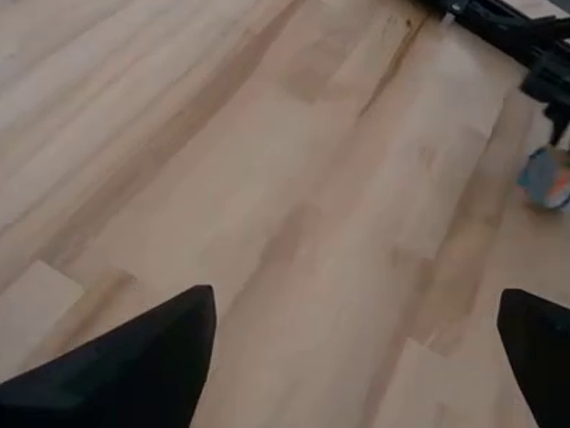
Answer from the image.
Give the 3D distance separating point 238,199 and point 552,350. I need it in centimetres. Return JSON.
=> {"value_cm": 33.8}
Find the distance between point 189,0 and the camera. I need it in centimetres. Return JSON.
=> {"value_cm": 50.9}
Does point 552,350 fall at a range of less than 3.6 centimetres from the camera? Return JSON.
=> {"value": false}
